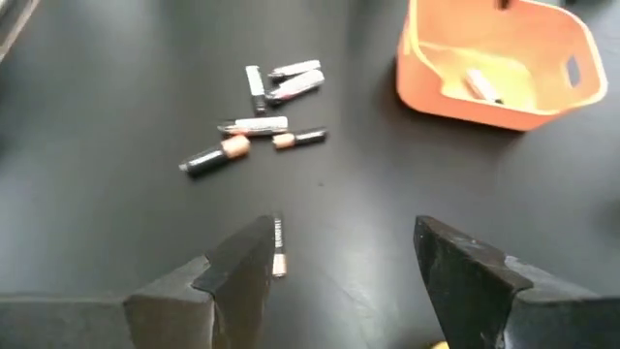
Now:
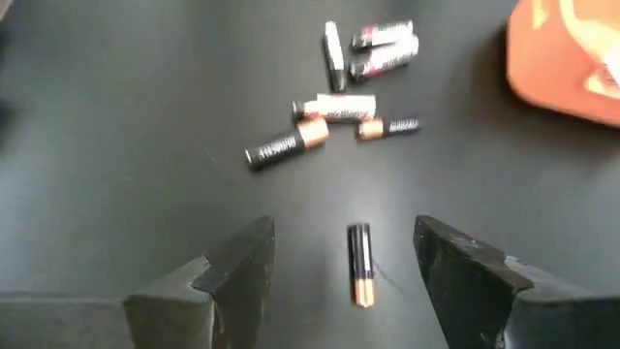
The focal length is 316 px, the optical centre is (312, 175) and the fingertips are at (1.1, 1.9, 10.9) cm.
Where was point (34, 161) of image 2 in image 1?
[23, 179]
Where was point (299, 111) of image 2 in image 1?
[225, 129]
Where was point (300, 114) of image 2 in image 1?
[226, 131]
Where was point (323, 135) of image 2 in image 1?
[243, 146]
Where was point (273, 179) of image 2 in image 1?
[206, 184]
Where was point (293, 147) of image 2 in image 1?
[219, 158]
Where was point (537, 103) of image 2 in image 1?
[419, 110]
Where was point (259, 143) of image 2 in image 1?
[192, 156]
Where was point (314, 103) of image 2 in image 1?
[235, 122]
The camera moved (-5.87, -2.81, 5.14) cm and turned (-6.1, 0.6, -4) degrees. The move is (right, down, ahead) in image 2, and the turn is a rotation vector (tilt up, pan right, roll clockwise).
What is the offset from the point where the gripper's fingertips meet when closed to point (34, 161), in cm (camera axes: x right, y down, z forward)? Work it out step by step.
Match in image 1: (23, 179)
Lens distortion: small
Without the rotation = (23, 179) rotated by (6.1, -0.6, 4) degrees = (16, 124)
Parallax in y = 124 - 161 = -37 px
Pixels from centre = 124 - 175 = -51 px
Depth = (focal length * move down - pixels from centre * move ahead) / parallax = (316 * (-2.81) - (-51) * 5.14) / (-37) = (-887.96 - (-262.14)) / (-37) = -625.82 / (-37) = 16.9 cm
Right of the camera ~ -15.1 cm
Down from the camera ~ -0.8 cm
Offset = (right, down, depth) - fingertips = (-15.1, -0.8, 16.9) - (1.1, 1.9, 10.9) = (-16.2, -2.7, 6.0) cm
Between the fingers? no
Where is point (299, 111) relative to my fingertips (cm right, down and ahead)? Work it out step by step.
Match in image 1: (225, 129)
Lens distortion: small
Without the rotation = (225, 129) rotated by (6.1, -0.6, 4) degrees = (224, 88)
Parallax in x = 224 - 299 = -75 px
Pixels from centre = 224 - 312 = -88 px
Depth = (focal length * move right - pixels from centre * move ahead) / parallax = (316 * (-5.87) - (-88) * 5.14) / (-75) = (-1854.92 - (-452.32)) / (-75) = -1402.6 / (-75) = 18.7 cm
Right of the camera = (x - centre x) * depth / focal length = (299 - 312) * 18.7 / 316 = -0.8 cm
Down from the camera = (y - centre y) * depth / focal length = (111 - 175) * 18.7 / 316 = -3.8 cm
Offset = (right, down, depth) - fingertips = (-0.8, -3.8, 18.7) - (1.1, 1.9, 10.9) = (-1.9, -5.7, 7.8) cm
Between the fingers? no
